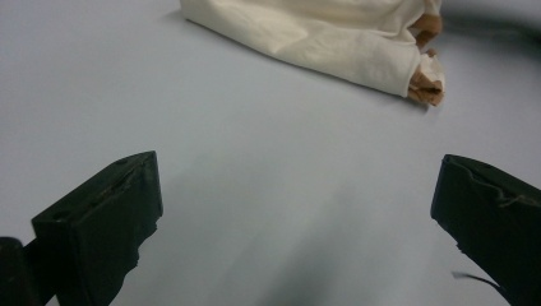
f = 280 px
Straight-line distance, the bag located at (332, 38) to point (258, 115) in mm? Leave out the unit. 96
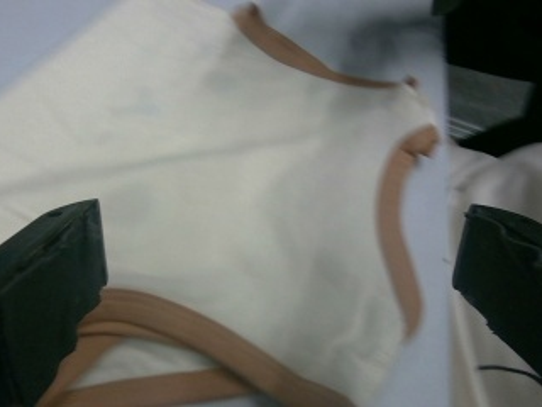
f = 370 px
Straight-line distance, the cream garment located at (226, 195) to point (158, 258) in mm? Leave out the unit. 47
